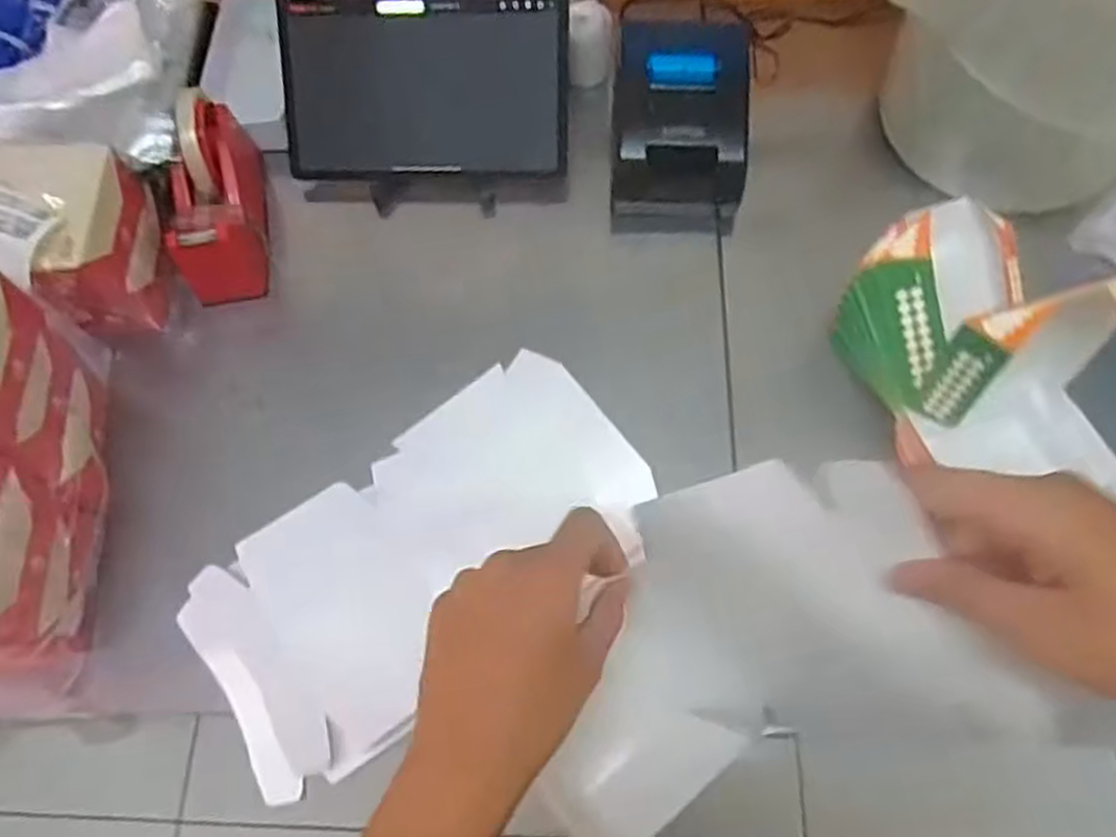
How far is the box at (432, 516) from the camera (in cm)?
61.0
